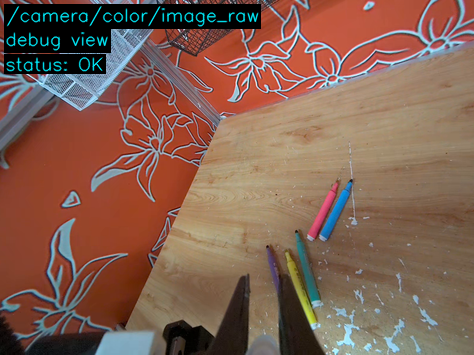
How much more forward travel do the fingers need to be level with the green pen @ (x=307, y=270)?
17.4 centimeters.
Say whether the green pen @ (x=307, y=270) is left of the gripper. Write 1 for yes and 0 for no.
0
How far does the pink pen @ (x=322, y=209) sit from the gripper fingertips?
31.1 centimeters.
